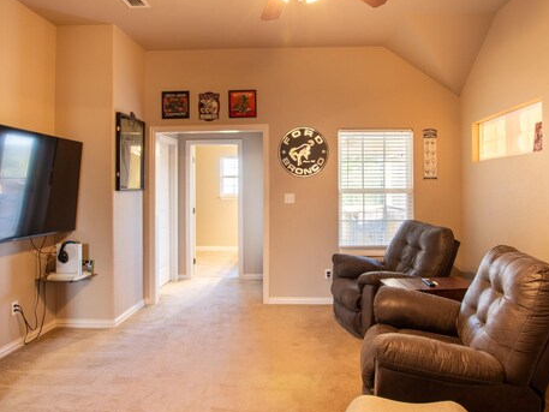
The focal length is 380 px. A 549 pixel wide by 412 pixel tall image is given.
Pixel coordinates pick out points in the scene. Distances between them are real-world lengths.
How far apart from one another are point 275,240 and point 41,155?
236cm

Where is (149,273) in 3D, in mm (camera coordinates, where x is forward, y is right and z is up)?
(4369, -1401, -757)

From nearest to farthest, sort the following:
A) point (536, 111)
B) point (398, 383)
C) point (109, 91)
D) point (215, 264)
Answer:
1. point (398, 383)
2. point (536, 111)
3. point (109, 91)
4. point (215, 264)

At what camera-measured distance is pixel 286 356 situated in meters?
2.97

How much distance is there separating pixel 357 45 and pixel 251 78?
121 cm

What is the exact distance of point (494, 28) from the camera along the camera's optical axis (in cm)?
337

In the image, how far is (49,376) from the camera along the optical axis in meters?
2.73

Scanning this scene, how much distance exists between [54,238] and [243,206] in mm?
2524

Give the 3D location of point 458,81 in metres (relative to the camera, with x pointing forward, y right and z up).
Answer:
(3.96, 1.93, 1.31)

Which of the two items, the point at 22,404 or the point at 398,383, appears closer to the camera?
the point at 398,383

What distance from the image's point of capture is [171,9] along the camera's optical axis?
3318 mm

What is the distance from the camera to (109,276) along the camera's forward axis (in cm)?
370

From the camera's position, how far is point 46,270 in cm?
355

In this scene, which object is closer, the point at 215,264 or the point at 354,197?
the point at 354,197

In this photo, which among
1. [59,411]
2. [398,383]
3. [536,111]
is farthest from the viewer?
[536,111]

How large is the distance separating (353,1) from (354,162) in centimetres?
168

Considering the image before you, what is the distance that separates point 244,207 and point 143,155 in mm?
1740

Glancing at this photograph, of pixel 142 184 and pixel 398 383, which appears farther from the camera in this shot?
pixel 142 184

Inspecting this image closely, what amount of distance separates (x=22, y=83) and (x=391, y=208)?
12.2 ft

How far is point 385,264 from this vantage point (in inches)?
148

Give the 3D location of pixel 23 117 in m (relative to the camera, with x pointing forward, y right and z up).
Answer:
(3.29, -2.10, 0.75)

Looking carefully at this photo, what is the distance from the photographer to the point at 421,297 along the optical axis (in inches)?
91.2

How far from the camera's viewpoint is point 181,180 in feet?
18.1
